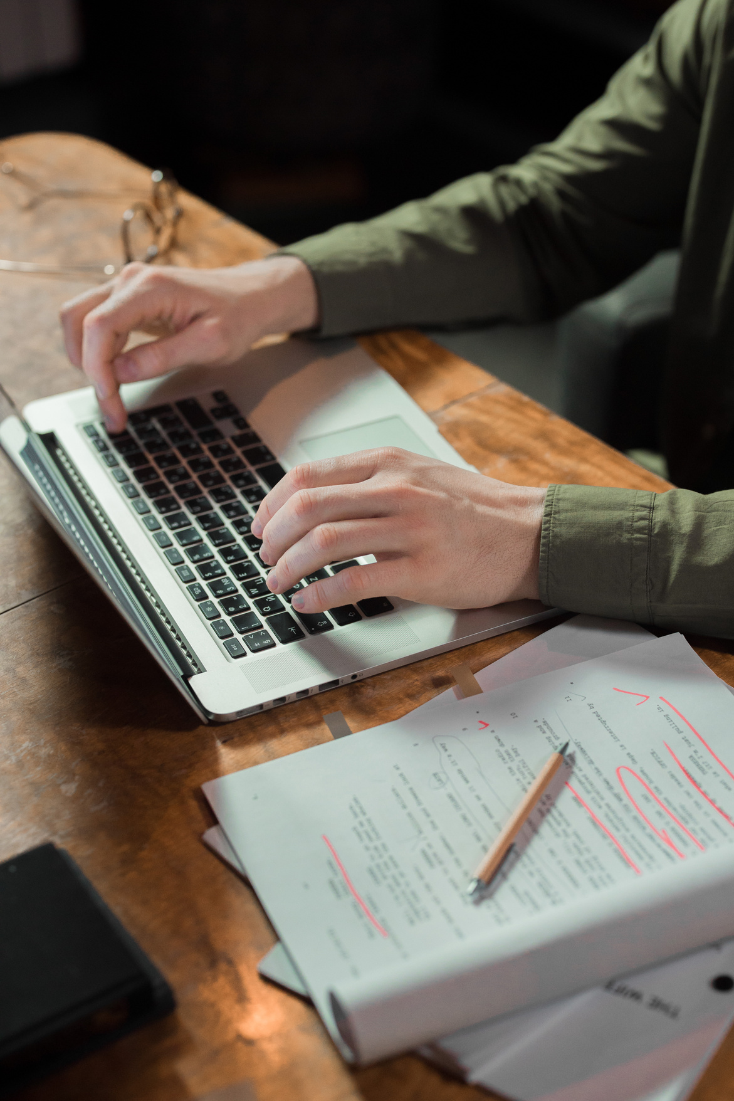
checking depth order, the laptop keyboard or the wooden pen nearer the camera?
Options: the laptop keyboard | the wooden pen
the wooden pen
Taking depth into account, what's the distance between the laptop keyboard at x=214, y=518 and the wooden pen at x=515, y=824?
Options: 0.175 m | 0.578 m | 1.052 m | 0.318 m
0.318 m
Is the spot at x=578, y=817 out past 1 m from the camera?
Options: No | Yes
No
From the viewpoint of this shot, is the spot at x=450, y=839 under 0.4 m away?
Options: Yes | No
No
